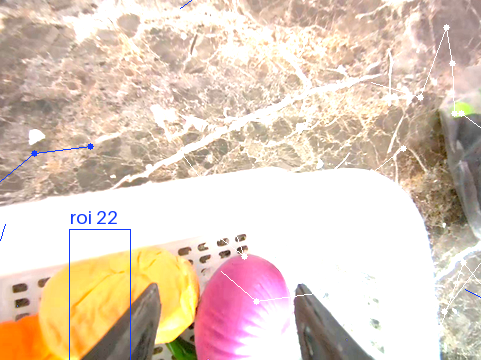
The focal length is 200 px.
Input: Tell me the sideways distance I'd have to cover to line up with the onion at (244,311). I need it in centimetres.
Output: 1.1cm to the right
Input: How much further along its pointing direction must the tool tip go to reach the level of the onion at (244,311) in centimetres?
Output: 0.6cm
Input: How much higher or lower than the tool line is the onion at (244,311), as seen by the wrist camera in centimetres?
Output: 2.2cm down
